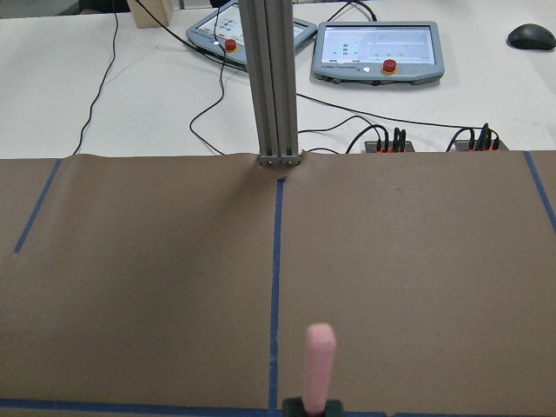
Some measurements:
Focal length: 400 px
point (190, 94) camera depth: 96.4 cm.
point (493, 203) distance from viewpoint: 60.4 cm.
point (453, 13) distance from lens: 108.9 cm.
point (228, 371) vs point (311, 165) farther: Point (311, 165).
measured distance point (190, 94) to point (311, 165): 44.3 cm.
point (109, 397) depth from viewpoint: 48.2 cm.
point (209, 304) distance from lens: 54.2 cm.
